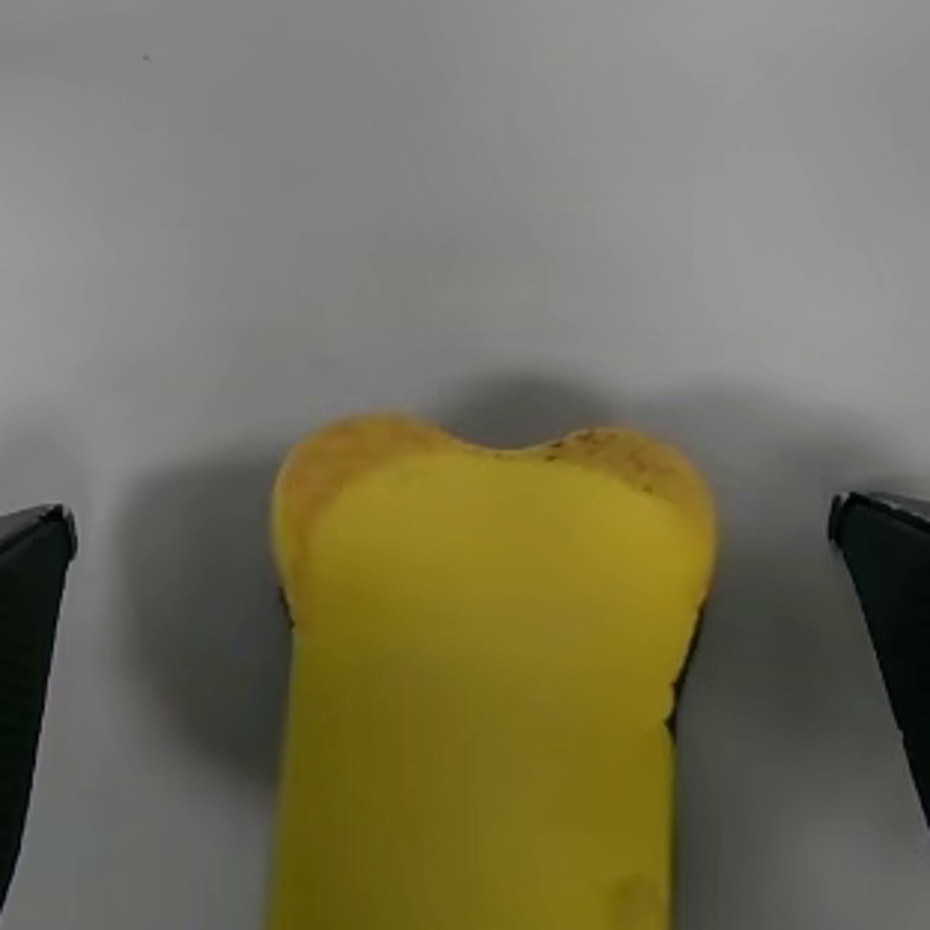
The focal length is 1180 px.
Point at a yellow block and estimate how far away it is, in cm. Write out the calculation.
Position in the image: (493, 606)
Opposite edges: (282, 779), (672, 804)
Size in the image = sqrt((672 - 282)^2 + (804 - 779)^2) = 391 px
Real size: about 2.9 cm
Depth = focal length * real size / size in the image = 1180 * 2.9 / 391 = 8.8 cm
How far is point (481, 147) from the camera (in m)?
0.118
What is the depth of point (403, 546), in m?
0.091
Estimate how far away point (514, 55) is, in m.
0.120
